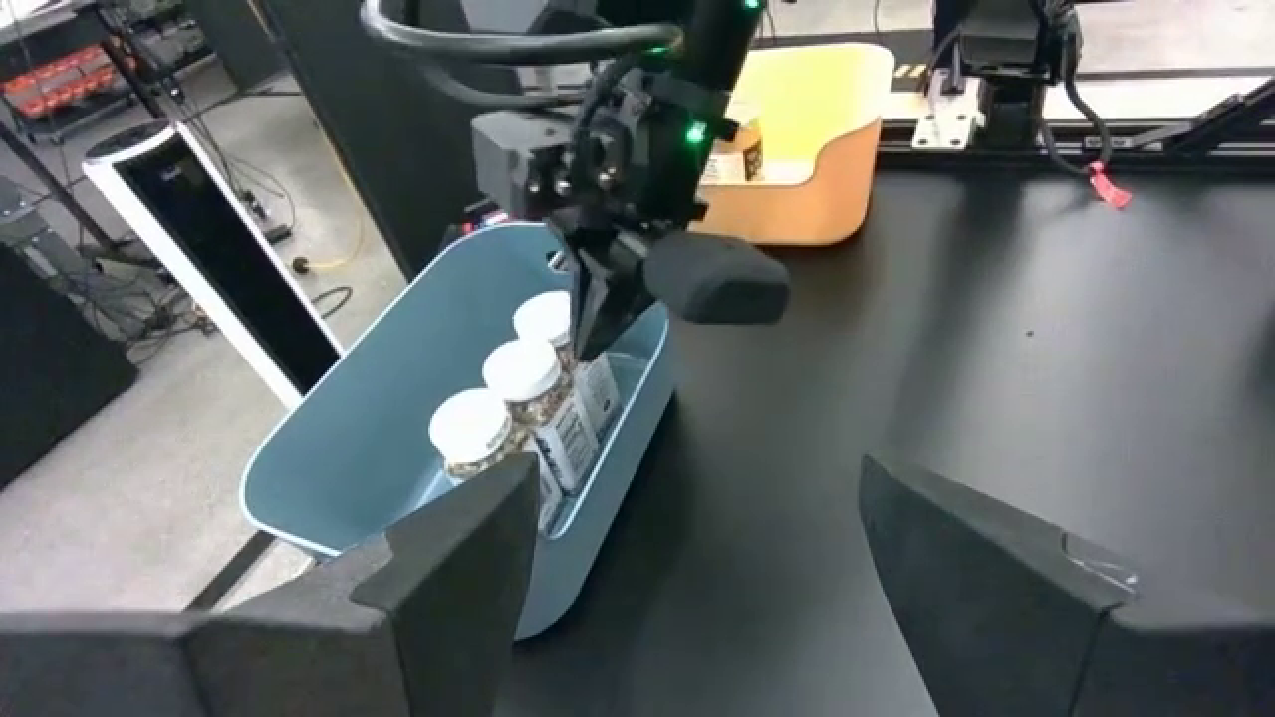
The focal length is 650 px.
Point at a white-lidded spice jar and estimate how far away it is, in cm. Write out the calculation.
Position in the image: (524, 375)
Opposite edges: (526, 427), (574, 392)
Size in the image = √((574 - 526)² + (427 - 392)²) = 59 px
True size ≈ 3.7 cm
Depth = focal length · true size / size in the image = 650 · 3.7 / 59 = 40.8 cm
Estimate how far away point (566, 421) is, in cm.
40.6
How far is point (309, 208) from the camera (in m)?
3.121
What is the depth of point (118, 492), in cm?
194.6
